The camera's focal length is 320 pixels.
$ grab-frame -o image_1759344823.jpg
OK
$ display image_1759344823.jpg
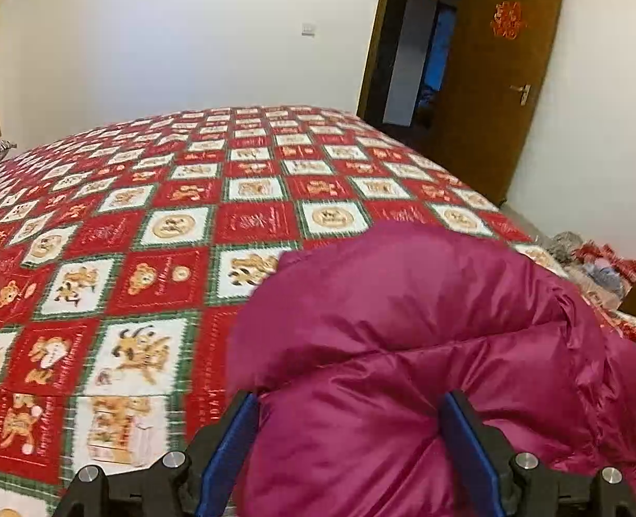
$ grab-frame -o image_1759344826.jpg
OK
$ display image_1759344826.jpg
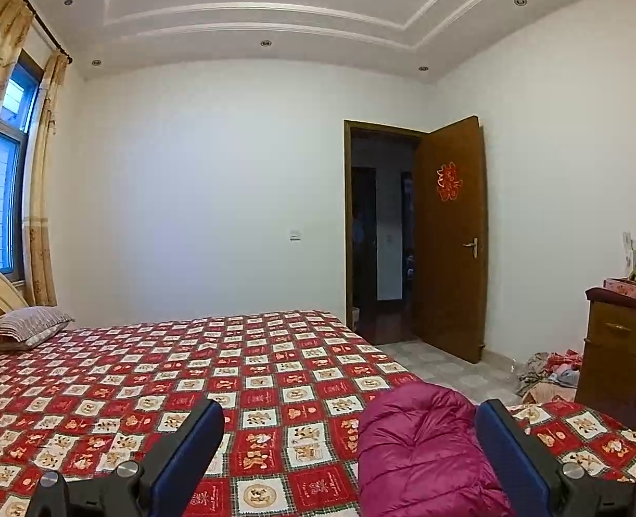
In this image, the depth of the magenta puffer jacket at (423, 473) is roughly 31.4 centimetres.
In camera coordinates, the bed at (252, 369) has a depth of 90.9 centimetres.
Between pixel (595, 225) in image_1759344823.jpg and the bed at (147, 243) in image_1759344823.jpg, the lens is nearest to the bed at (147, 243) in image_1759344823.jpg.
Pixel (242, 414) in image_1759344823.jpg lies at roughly 9.3 centimetres from the camera.
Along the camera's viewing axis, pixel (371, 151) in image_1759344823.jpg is 69.5 centimetres out.
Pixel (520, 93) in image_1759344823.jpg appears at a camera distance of 161.8 centimetres.
